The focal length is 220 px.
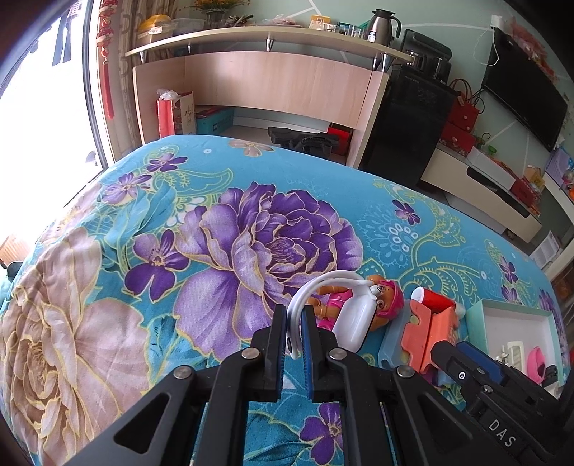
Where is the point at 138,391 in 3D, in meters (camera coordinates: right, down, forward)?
(-0.112, 0.102, 0.107)

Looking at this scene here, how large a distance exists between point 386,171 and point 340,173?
980 millimetres

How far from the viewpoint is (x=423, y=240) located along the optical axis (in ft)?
0.824

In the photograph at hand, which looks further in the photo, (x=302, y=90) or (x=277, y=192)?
(x=302, y=90)

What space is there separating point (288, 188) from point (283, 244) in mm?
95

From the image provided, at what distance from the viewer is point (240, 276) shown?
0.188 metres

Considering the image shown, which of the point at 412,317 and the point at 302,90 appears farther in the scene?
the point at 302,90

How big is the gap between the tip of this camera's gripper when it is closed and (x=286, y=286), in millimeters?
60

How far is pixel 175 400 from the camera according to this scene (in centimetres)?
4.7

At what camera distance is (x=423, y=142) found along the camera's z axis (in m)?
0.914

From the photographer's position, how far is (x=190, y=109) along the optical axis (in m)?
0.981

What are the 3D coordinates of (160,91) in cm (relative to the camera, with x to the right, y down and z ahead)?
(-74.1, -91.7, 82.8)

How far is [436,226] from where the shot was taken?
0.894 feet

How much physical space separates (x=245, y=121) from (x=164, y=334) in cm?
167.0

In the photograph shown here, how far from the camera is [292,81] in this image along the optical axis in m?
0.989

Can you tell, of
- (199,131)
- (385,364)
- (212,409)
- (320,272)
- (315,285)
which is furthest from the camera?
(199,131)

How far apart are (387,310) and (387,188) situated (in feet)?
0.723

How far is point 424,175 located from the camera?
1.070m

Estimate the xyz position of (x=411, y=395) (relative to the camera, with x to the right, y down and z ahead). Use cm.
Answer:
(3.7, 4.4, 4.9)

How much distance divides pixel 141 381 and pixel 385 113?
1251 millimetres

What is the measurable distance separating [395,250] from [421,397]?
0.679ft

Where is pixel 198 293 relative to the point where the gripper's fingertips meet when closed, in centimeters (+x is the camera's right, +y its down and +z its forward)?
(-7.7, -0.1, 4.0)

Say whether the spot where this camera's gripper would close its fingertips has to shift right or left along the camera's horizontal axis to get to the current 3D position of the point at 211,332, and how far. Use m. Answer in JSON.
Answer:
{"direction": "left", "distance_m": 0.061}

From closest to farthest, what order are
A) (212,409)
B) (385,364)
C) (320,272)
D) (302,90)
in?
(212,409) < (385,364) < (320,272) < (302,90)

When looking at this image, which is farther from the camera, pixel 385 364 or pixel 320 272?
pixel 320 272

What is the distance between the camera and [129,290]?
0.158 m

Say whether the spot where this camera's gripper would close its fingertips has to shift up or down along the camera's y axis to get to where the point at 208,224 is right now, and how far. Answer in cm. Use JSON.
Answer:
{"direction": "up", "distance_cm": 6.4}
